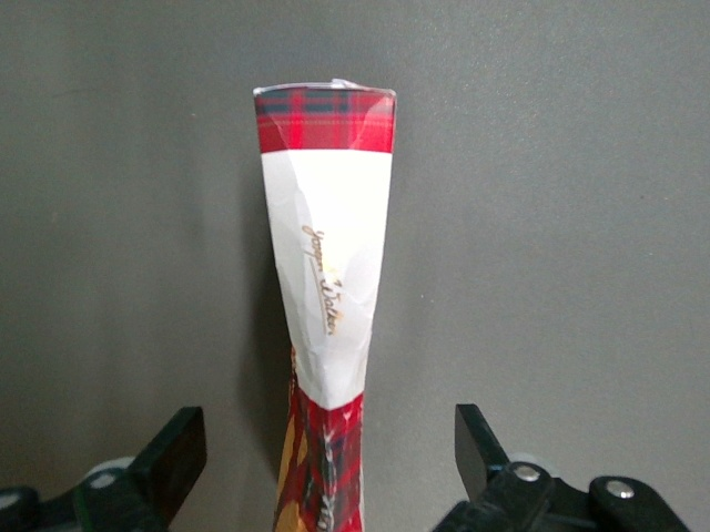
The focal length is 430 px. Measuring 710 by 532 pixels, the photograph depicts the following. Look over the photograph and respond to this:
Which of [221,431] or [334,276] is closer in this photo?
[334,276]

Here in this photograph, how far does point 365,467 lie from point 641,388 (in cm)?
16.3

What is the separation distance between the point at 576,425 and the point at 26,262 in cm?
31.7

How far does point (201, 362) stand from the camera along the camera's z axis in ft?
0.782

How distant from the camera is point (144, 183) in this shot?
0.733ft

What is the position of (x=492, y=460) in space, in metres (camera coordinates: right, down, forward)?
(0.035, 0.050, 0.113)

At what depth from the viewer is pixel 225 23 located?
0.694 feet

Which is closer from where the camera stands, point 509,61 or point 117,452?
point 509,61

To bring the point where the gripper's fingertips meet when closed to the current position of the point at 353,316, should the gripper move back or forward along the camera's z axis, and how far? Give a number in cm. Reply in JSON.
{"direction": "back", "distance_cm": 3.9}

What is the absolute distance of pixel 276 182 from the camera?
0.123 metres

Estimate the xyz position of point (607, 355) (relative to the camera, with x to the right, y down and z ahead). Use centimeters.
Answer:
(13.9, 4.7, 23.8)

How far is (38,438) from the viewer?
0.805ft

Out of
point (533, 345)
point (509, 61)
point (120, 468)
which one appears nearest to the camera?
point (120, 468)

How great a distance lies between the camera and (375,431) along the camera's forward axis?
24.5 cm

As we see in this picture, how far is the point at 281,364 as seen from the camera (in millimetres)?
238

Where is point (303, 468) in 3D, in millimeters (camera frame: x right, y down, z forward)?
(-19, 66, 144)

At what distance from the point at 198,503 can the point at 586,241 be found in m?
0.266

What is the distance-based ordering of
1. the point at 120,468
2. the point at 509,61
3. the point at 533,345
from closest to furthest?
the point at 120,468
the point at 509,61
the point at 533,345

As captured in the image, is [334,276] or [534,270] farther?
[534,270]

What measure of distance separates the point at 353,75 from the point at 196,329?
0.516 feet

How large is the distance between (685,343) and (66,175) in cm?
34.6

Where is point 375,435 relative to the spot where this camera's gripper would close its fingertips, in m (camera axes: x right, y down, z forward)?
(0.022, 0.041, 0.082)

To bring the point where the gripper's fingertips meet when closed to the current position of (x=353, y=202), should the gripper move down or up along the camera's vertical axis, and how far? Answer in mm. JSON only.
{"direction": "up", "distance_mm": 72}

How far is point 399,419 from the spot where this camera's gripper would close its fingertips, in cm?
9.3

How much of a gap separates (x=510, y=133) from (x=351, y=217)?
139 mm

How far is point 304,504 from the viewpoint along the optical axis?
0.138 meters

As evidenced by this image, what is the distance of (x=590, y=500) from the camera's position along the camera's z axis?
0.321 feet
